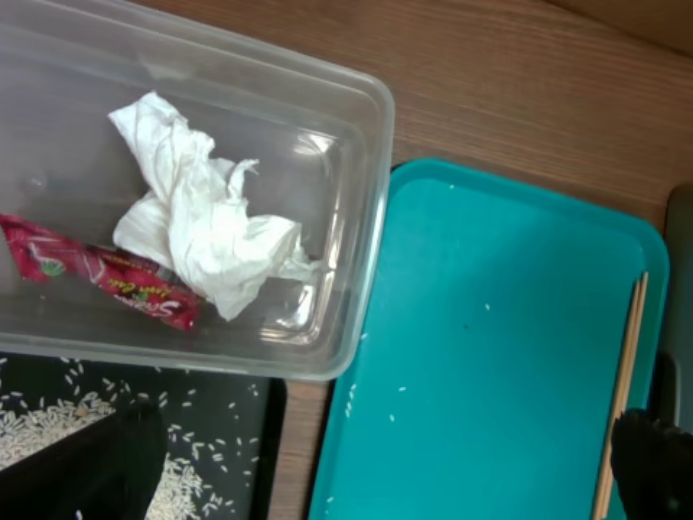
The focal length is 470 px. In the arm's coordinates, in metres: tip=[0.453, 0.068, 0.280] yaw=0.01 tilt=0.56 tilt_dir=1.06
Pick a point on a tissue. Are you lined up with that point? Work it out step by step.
Tissue: at (185, 226)
Spot straight below the gripper: (283, 312)
Error right in the picture ≈ -0.065 m
Error up in the picture ≈ 0.061 m
Picture right, in the arm's axes = (cos(yaw), sin(yaw)) = (cos(0.01), sin(0.01)) = (1.000, 0.010)
Picture up, in the arm's axes = (-sin(yaw), cos(yaw)) = (-0.010, 1.000)
Move = error right × picture right + error up × picture up = -0.065 × (1.000, 0.010) + 0.061 × (-0.010, 1.000) = (-0.066, 0.060) m
Target = tip + move = (0.453, 0.068) + (-0.066, 0.060) = (0.387, 0.128) m
Distance to move = √((-0.066)² + 0.060²) = 0.089 m
Lined up (within 0.02 m)? 0.089 ≥ 0.02, so no
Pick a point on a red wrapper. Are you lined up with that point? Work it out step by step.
Red wrapper: at (51, 254)
Spot straight below the gripper: (283, 312)
Error right in the picture ≈ -0.150 m
Error up in the picture ≈ 0.041 m
Picture right, in the arm's axes = (cos(yaw), sin(yaw)) = (cos(0.01), sin(0.01)) = (1.000, 0.010)
Picture up, in the arm's axes = (-sin(yaw), cos(yaw)) = (-0.010, 1.000)
Move = error right × picture right + error up × picture up = -0.150 × (1.000, 0.010) + 0.041 × (-0.010, 1.000) = (-0.150, 0.040) m
Target = tip + move = (0.453, 0.068) + (-0.150, 0.040) = (0.303, 0.108) m
Distance to move = √((-0.150)² + 0.040²) = 0.155 m
Lined up (within 0.02 m)? 0.155 ≥ 0.02, so no
